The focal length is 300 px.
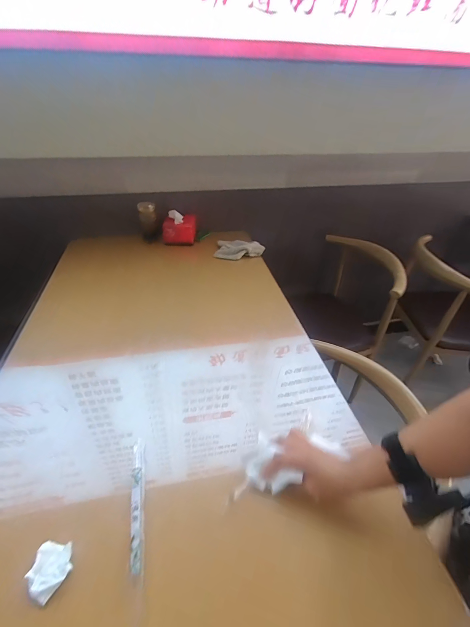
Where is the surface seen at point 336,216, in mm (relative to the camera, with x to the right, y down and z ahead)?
(439, -419, 1287)

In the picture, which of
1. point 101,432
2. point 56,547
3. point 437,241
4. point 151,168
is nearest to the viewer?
point 56,547

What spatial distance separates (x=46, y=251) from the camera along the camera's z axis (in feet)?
3.852

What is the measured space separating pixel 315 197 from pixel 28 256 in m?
1.155

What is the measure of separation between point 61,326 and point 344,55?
1.393m

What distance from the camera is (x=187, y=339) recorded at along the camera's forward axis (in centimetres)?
148.0

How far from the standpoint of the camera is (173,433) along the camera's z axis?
183.7cm

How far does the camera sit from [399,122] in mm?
1076

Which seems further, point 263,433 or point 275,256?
point 263,433

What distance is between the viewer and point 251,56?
816 millimetres

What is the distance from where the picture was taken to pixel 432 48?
0.934 meters

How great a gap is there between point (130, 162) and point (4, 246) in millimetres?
591

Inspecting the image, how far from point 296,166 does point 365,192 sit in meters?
0.325

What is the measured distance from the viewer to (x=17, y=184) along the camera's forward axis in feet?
3.128

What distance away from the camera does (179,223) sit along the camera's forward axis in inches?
41.02

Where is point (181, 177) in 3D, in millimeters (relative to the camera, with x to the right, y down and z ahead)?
(-183, -462, 1007)

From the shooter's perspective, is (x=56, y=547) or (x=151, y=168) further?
(x=151, y=168)

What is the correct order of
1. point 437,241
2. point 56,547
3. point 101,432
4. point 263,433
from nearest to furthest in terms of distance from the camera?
point 56,547 → point 437,241 → point 101,432 → point 263,433

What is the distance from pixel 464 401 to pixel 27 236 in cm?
134.7

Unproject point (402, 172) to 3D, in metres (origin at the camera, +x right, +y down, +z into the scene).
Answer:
(0.674, -0.567, 1.193)

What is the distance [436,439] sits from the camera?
358 millimetres

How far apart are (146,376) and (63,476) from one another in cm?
92.2

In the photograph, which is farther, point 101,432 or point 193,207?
point 101,432
